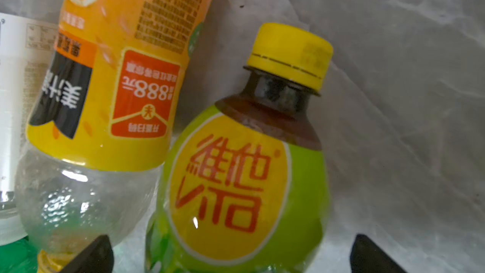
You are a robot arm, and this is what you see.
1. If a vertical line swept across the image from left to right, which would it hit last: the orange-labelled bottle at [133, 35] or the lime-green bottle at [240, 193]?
the lime-green bottle
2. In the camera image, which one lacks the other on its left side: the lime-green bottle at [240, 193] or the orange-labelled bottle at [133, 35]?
the orange-labelled bottle
